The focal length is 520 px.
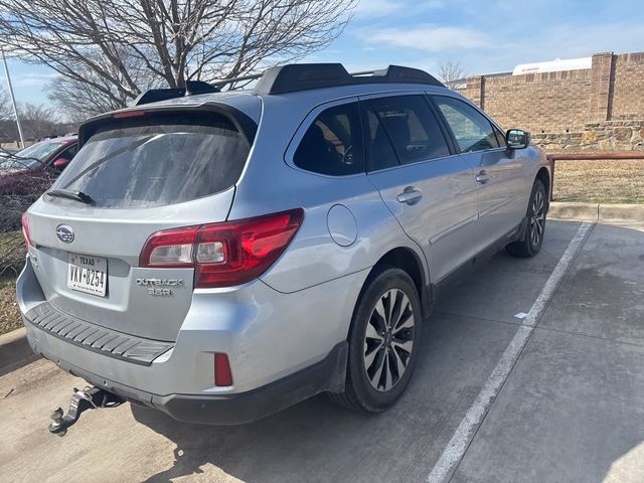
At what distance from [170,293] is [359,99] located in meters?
1.71

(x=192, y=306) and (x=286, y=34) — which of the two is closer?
(x=192, y=306)

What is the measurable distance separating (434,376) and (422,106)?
1.94 metres

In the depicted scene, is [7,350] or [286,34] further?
[286,34]

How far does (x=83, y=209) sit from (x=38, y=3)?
405 centimetres

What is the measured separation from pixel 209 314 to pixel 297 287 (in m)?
0.41

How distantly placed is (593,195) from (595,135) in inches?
375

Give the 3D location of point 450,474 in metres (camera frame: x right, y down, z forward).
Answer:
(0.63, 1.15, 2.55)

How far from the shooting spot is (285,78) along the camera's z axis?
2.82 meters

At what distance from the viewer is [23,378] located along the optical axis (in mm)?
3953

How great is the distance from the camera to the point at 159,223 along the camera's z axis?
223 cm

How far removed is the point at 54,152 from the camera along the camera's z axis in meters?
8.93

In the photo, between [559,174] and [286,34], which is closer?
[286,34]

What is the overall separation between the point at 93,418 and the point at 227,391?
5.42ft

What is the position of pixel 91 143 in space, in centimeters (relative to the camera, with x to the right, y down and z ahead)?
(-134, -57, 302)

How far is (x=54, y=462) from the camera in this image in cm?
294

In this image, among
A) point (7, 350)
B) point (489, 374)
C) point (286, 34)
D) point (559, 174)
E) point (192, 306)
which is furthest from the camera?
point (559, 174)

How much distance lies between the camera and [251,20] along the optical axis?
6551mm

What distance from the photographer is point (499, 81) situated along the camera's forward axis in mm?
18203

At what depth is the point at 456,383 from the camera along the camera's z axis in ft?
11.0

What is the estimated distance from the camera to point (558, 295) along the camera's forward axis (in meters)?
4.63

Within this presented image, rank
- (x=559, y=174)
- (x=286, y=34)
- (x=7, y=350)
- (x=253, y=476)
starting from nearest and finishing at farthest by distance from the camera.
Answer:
(x=253, y=476) < (x=7, y=350) < (x=286, y=34) < (x=559, y=174)

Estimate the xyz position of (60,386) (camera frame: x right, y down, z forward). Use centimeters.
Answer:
(-192, 107, 382)
